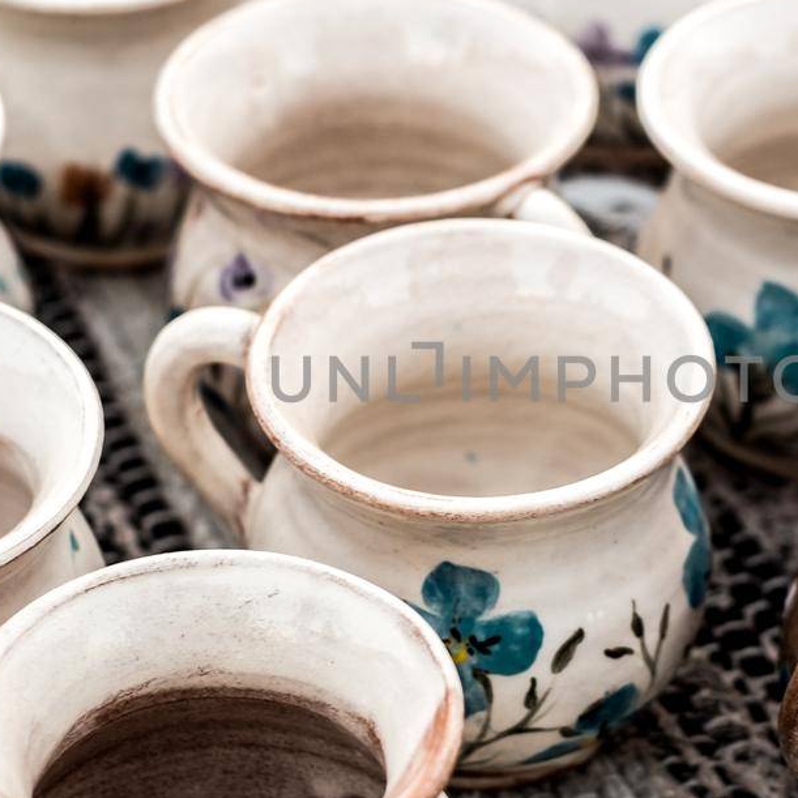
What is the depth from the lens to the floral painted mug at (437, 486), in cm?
76.8
